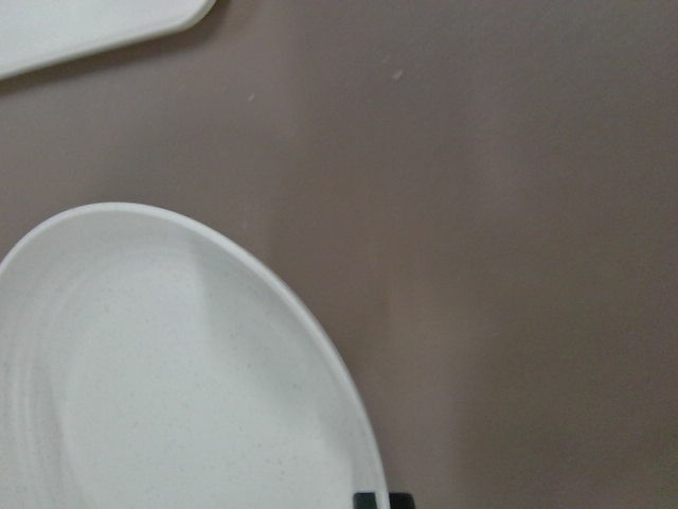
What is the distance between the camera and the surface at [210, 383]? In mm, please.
188
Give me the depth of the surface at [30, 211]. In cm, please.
32.3
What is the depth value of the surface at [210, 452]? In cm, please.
19.0
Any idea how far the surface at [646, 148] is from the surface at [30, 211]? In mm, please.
352
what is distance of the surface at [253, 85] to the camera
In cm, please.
25.4
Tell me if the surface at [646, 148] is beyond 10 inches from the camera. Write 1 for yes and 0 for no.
0
